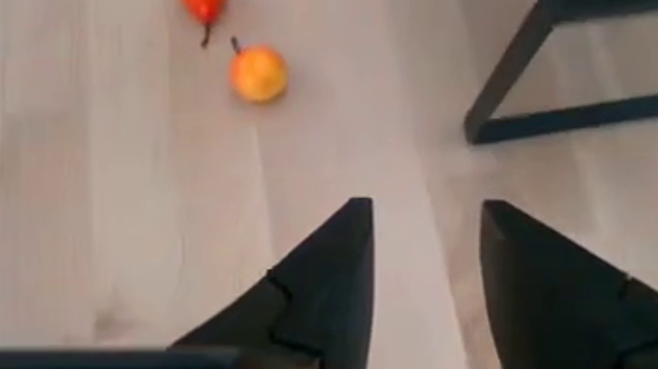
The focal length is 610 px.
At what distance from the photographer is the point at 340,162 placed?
359mm

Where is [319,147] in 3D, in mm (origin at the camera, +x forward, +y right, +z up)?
(361, -5, 22)

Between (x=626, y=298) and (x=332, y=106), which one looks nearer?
(x=626, y=298)

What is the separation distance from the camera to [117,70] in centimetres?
36.7

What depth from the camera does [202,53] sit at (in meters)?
0.373

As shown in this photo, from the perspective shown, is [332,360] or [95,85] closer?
[332,360]

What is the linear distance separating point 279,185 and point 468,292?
122 mm

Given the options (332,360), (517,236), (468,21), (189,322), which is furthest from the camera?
(468,21)

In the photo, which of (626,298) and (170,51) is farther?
(170,51)

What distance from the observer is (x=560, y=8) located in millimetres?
221

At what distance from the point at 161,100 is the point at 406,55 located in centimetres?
15.1

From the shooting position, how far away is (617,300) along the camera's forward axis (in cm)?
6.8

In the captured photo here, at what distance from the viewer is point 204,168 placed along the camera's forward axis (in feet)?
1.163

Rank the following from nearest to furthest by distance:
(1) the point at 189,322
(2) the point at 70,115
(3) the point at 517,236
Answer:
(3) the point at 517,236 < (1) the point at 189,322 < (2) the point at 70,115

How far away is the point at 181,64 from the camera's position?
1.214ft

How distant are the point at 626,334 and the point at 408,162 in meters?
0.302

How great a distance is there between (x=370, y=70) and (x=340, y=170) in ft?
0.221

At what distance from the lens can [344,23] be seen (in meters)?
0.383

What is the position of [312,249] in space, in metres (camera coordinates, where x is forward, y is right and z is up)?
(0.085, -0.002, -0.009)

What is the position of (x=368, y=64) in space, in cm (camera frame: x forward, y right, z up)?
(37.6, 2.5, 7.5)

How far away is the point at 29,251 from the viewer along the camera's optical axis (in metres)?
0.338

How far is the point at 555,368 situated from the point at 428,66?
320mm

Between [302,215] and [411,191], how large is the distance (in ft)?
0.212
